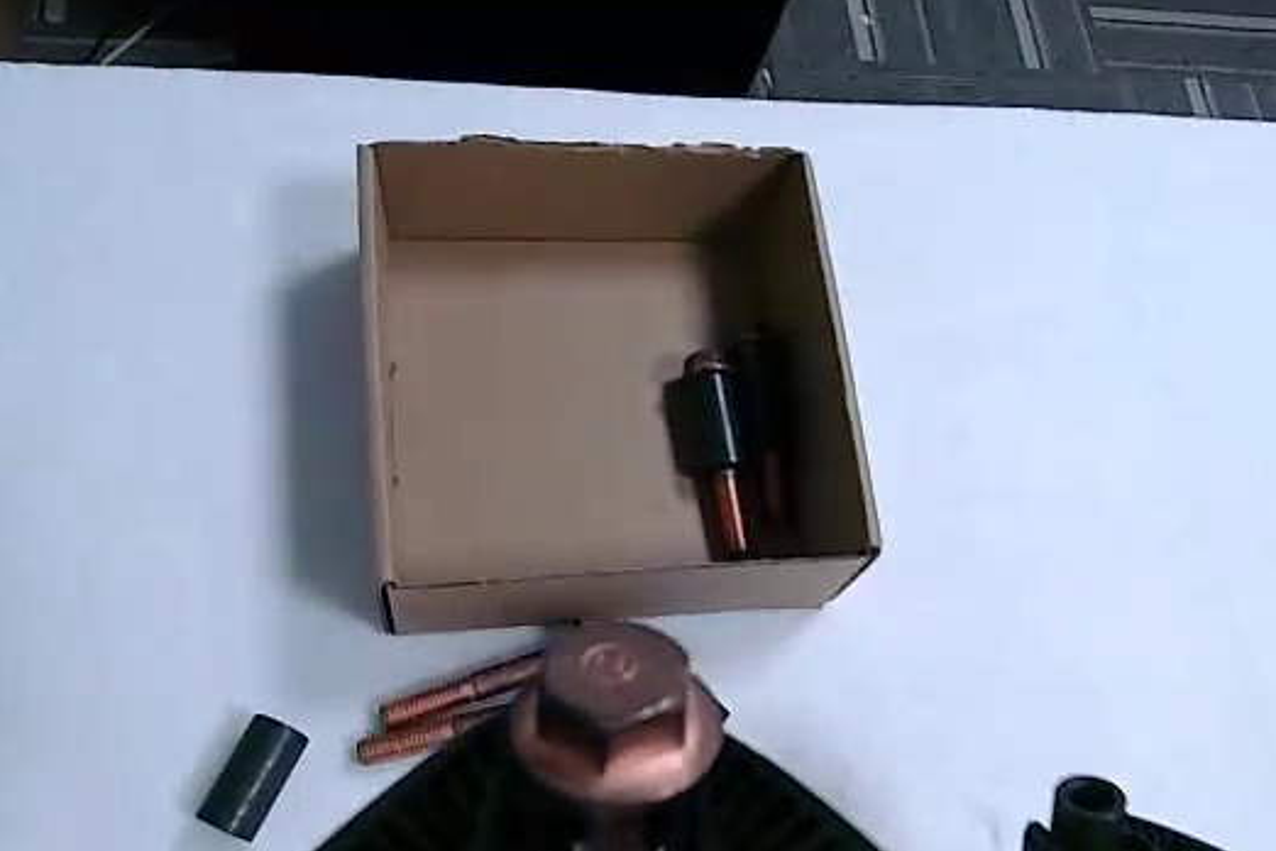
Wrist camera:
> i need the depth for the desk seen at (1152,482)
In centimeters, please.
around 43.5 cm
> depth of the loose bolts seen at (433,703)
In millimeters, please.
around 353 mm
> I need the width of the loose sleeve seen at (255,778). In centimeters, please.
around 1.9 cm
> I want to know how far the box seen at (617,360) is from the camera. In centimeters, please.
around 41.2 cm
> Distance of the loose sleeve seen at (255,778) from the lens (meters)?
around 0.324 m
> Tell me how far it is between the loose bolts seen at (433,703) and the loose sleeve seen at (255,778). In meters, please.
around 0.058 m
